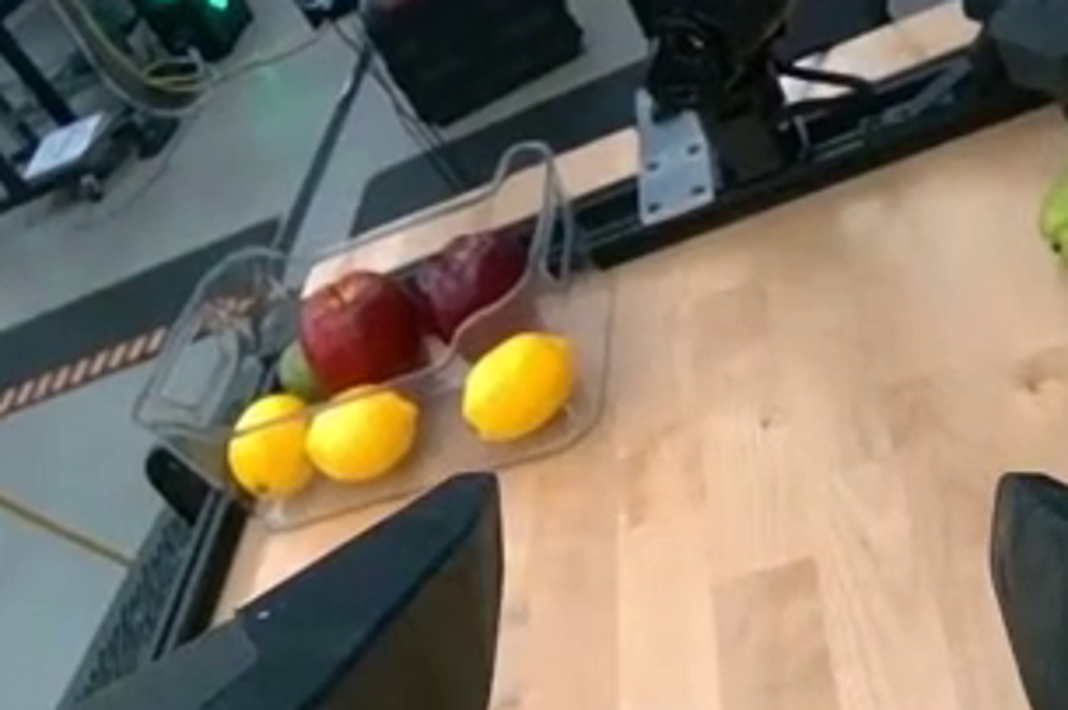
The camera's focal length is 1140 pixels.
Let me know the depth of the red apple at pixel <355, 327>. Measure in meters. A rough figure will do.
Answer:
approx. 0.67 m
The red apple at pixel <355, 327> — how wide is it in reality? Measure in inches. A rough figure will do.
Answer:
approx. 3 in
